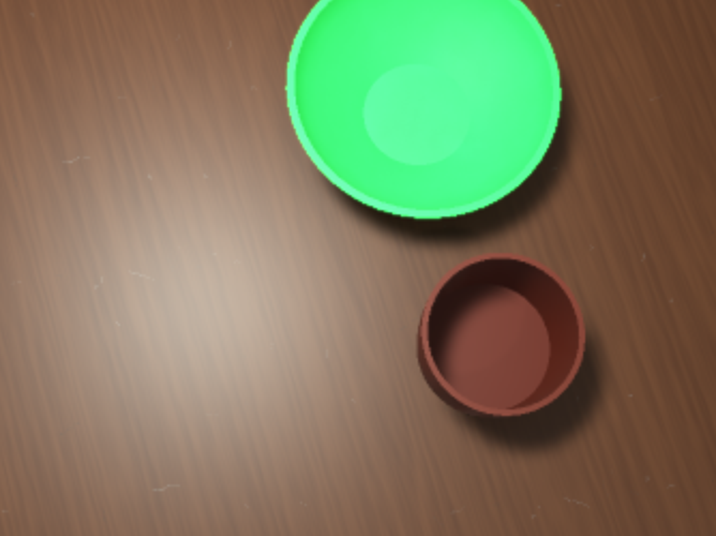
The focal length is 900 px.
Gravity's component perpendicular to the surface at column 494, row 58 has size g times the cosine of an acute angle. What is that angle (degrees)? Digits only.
41
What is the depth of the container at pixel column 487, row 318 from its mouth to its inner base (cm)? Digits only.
5
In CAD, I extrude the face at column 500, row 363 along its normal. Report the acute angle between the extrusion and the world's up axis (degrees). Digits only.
0
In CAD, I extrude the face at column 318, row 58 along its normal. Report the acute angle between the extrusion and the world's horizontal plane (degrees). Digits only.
41
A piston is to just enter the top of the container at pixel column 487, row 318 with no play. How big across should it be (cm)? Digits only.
8
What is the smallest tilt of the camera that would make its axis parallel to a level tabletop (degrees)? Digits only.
76
